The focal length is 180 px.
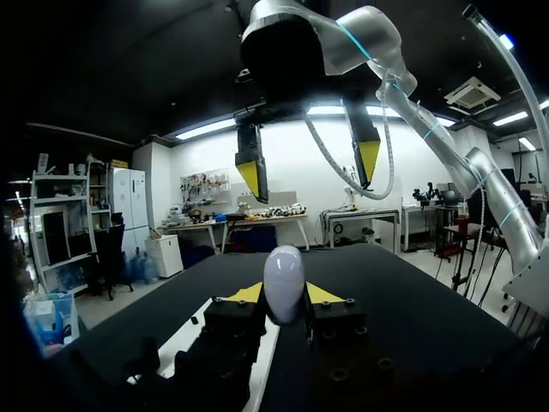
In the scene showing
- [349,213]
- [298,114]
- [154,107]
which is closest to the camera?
[298,114]

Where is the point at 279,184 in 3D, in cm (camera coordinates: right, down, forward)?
(-13.9, -55.2, 309.4)

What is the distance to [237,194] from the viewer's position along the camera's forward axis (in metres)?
3.17

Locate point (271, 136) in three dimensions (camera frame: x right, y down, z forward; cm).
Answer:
(-29.1, -147.6, 310.6)

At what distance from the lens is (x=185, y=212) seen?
10.533 feet

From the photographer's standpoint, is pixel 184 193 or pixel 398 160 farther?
pixel 184 193

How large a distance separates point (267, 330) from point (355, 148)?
0.26 metres

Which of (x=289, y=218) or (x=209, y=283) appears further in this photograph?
(x=289, y=218)

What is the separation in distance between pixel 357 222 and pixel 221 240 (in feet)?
7.65

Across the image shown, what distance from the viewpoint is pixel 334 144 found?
2992 millimetres

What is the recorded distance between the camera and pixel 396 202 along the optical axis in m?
2.50

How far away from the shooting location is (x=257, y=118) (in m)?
0.16

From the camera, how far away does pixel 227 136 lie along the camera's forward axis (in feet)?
10.47

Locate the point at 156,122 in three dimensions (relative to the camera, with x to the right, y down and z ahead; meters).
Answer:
(-2.843, -2.041, 2.777)

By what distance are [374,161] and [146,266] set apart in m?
2.87

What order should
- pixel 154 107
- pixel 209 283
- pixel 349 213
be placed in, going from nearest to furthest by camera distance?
pixel 209 283 → pixel 349 213 → pixel 154 107

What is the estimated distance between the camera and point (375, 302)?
27.7 centimetres

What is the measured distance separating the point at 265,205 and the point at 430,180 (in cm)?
330.6

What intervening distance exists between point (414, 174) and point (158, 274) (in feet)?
15.74

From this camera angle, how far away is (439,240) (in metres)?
2.18

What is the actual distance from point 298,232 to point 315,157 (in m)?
1.33

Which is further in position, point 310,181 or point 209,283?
point 310,181

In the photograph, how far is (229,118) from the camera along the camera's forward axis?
8.747ft
